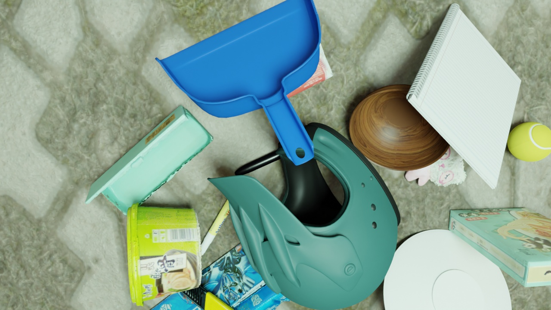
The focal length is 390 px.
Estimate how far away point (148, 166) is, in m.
0.54
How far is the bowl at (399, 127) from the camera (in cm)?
60.7
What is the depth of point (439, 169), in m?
0.63
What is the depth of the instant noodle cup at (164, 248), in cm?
58.5
